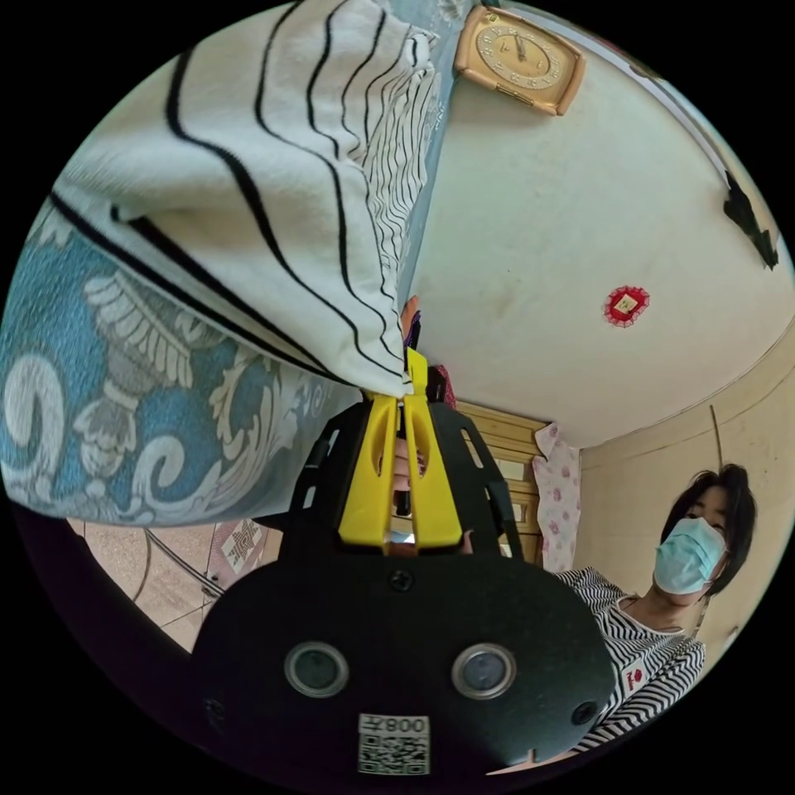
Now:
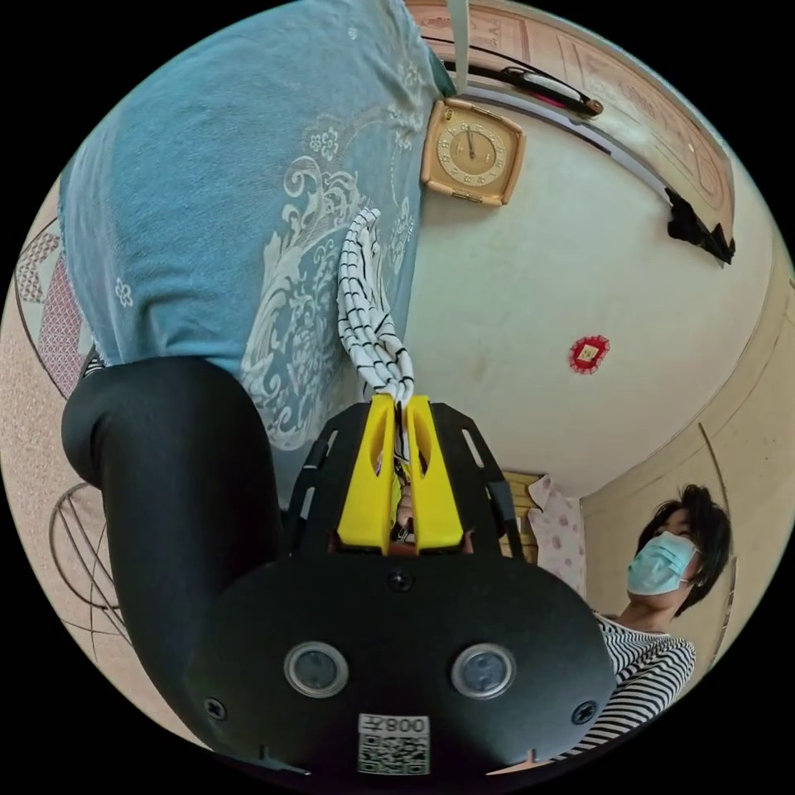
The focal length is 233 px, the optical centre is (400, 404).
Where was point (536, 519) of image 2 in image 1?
[540, 468]
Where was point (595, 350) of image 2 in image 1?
[634, 303]
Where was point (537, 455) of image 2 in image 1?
[549, 402]
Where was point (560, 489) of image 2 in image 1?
[565, 438]
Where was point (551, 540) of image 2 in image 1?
[552, 491]
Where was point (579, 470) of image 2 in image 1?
[587, 423]
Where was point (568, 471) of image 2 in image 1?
[576, 422]
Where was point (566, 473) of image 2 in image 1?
[574, 423]
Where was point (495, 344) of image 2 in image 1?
[526, 276]
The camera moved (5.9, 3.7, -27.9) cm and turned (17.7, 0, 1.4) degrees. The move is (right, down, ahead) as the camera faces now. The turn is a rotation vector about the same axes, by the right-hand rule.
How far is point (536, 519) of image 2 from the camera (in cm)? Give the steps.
Match in image 1: (540, 468)
Lens distortion: too large to triangulate
Estimated depth ≈ 270.8 cm
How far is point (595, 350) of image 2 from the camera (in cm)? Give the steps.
Match in image 1: (634, 303)
Lens distortion: too large to triangulate
Estimated depth ≈ 158.0 cm
